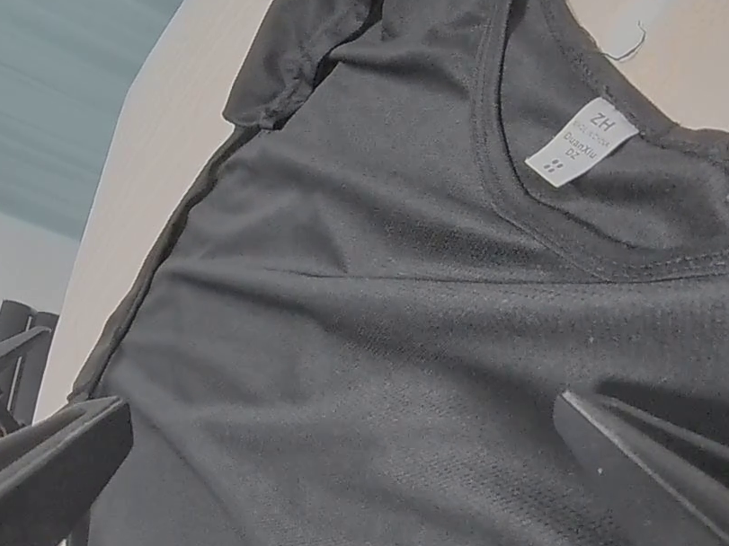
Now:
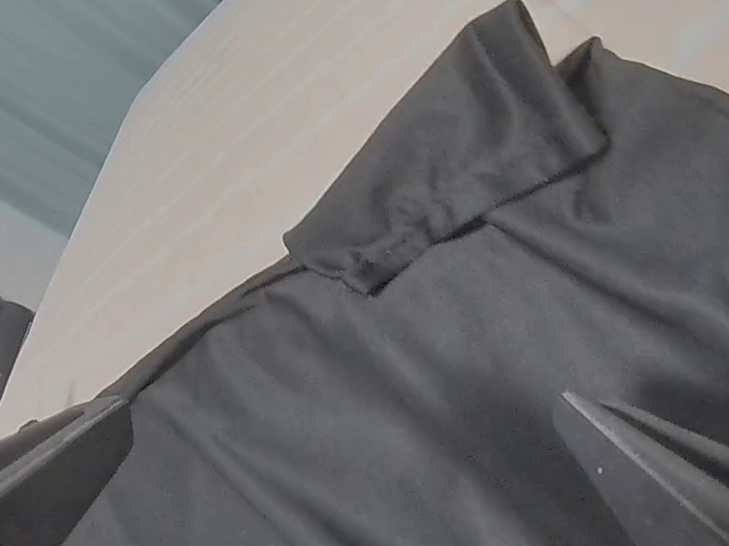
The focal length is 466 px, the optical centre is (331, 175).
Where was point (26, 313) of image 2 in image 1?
[54, 318]
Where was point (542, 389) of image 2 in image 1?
[358, 133]
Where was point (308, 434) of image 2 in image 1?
[246, 226]
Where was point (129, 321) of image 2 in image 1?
[138, 241]
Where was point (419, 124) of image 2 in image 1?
[285, 10]
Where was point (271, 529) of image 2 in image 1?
[228, 296]
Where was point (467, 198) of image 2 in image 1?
[319, 46]
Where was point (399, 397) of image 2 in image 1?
[291, 176]
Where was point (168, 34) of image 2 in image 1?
[147, 32]
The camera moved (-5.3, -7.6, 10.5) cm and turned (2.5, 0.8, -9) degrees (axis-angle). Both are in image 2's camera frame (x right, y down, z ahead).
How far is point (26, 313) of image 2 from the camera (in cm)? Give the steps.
Match in image 1: (54, 318)
Lens distortion: too large to triangulate
Depth ~ 198.3 cm
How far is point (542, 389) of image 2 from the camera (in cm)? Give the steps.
Match in image 1: (358, 133)
Lens distortion: too large to triangulate
Depth ~ 13.1 cm
